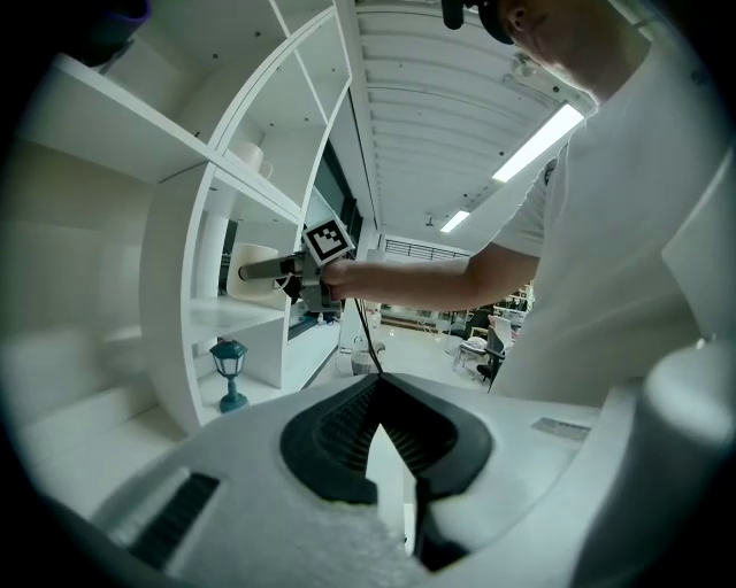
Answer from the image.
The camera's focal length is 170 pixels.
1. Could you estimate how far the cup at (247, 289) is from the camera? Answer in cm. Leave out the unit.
26.1
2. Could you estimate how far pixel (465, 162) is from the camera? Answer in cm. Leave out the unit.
182.4
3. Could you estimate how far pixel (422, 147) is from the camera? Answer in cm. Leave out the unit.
177.6
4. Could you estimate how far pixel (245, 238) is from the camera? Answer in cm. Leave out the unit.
44.1
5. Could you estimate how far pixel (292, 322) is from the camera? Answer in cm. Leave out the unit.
192.6
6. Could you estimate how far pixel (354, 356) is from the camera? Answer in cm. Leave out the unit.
175.9
